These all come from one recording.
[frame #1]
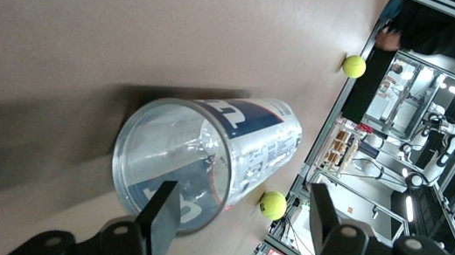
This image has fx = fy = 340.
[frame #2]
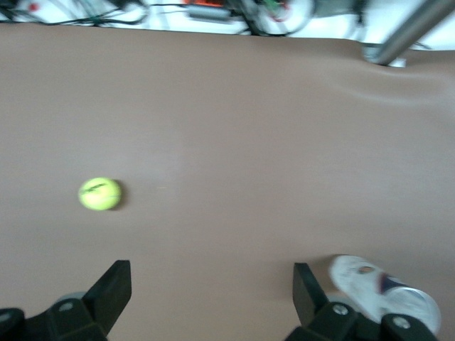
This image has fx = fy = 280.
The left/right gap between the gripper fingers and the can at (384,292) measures 23.8 centimetres right.
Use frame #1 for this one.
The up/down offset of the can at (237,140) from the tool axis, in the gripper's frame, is 2.9 centimetres up.
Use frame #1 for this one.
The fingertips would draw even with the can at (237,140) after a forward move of 2.4 centimetres.
